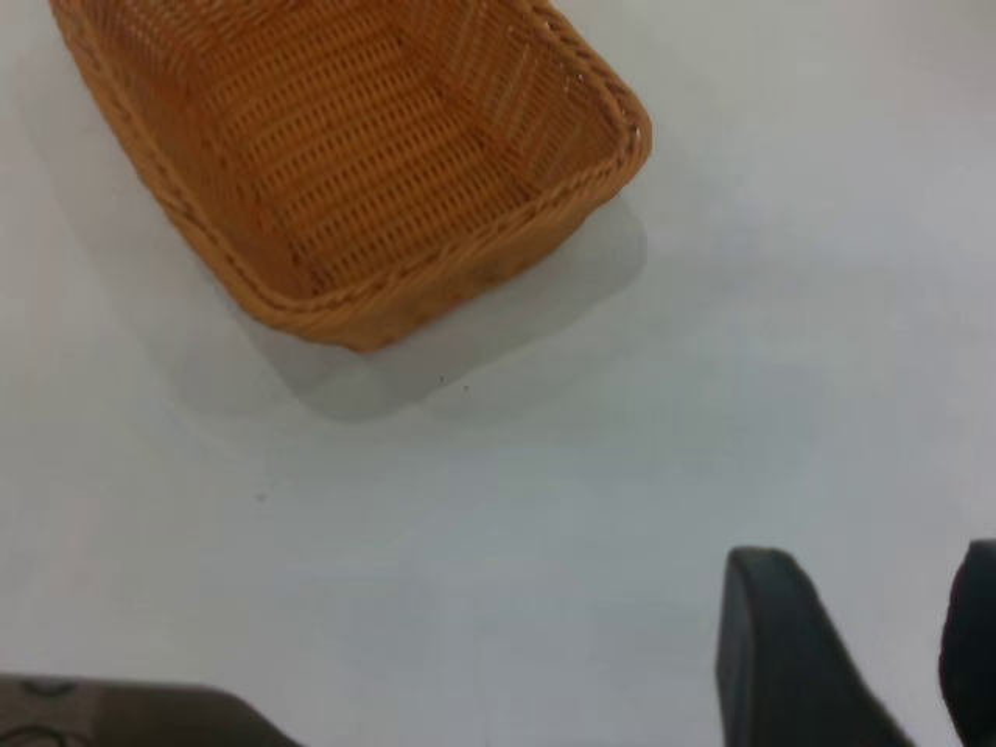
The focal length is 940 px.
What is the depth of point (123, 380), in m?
0.467
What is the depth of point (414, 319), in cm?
44.4
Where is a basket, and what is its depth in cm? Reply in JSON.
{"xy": [364, 162], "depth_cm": 49.5}
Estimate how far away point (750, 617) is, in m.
0.106
